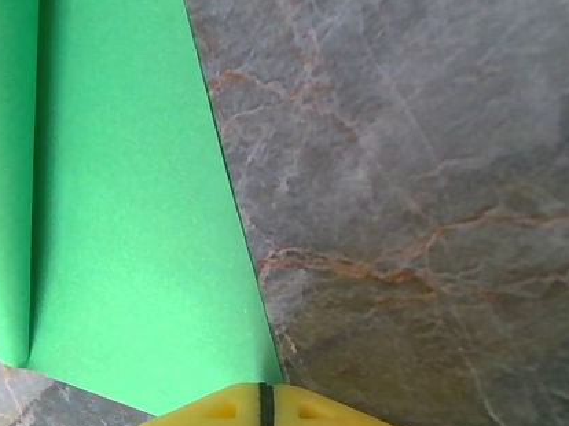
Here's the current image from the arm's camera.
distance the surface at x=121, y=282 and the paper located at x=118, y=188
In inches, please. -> 0.9 inches
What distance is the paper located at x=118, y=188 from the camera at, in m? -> 0.097 meters
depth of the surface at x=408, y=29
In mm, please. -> 53 millimeters
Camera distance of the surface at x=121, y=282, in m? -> 0.111 meters
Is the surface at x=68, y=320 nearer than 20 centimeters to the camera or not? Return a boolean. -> true
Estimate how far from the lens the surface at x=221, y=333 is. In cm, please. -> 9.6 centimeters
